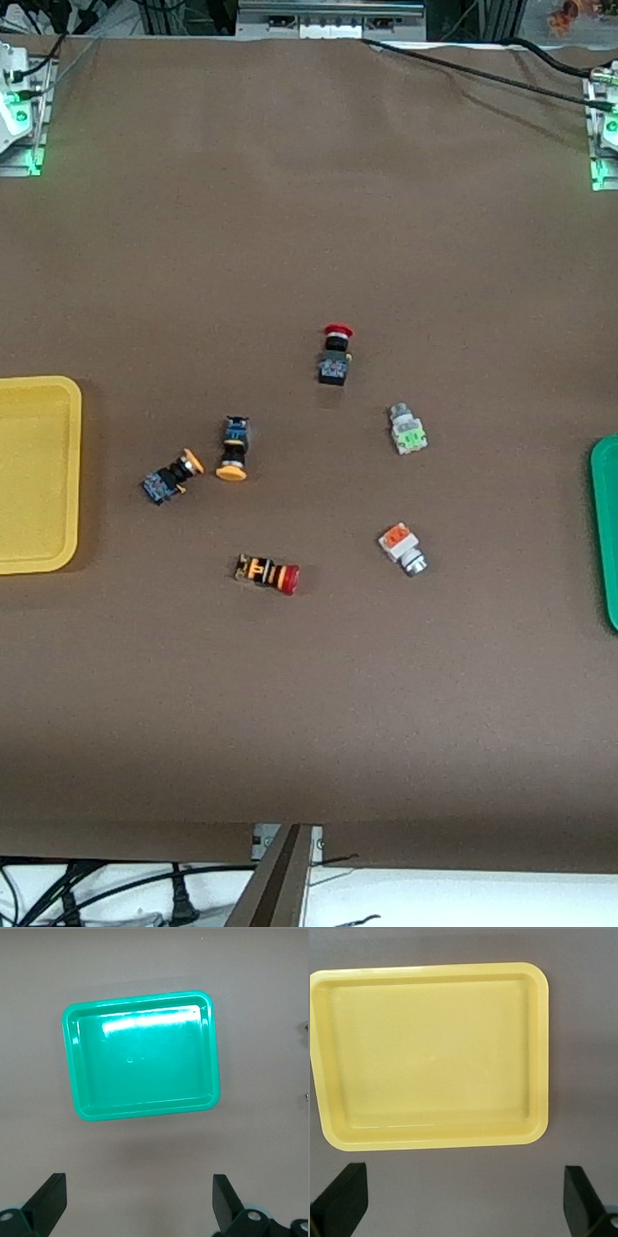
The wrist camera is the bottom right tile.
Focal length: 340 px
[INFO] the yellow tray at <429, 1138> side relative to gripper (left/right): left
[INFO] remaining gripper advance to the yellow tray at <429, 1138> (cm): 34.0
